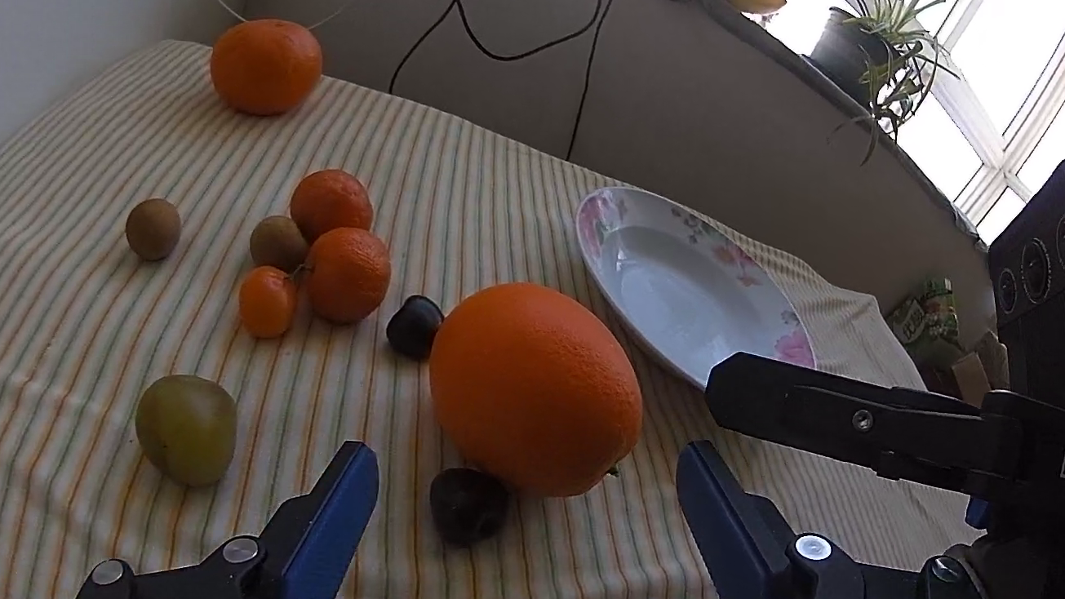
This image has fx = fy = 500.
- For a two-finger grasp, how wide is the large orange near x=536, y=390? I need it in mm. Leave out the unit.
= 61
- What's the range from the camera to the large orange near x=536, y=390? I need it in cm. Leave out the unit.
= 13.7
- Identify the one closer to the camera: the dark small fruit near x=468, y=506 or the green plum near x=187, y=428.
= green plum
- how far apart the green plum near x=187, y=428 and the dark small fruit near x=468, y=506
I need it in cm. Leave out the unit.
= 8.4
